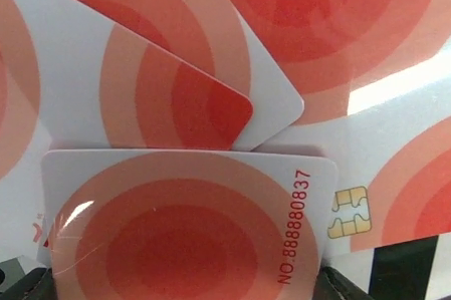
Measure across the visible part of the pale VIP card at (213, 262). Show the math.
Physical span: about 5.5 cm
Opposite edges: (52, 262), (319, 262)
Apparent span = 319 - 52 = 267 px
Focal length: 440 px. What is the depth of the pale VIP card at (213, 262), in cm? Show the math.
Depth = focal length * physical span / apparent span = 440 * 5.5 / 267 = 9.1 cm
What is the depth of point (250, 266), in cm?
9.0
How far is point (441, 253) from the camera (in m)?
0.09
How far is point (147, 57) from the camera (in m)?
0.07
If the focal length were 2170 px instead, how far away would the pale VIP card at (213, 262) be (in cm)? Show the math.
Depth = focal length * physical span / apparent span = 2170 * 5.5 / 267 = 44.7 cm
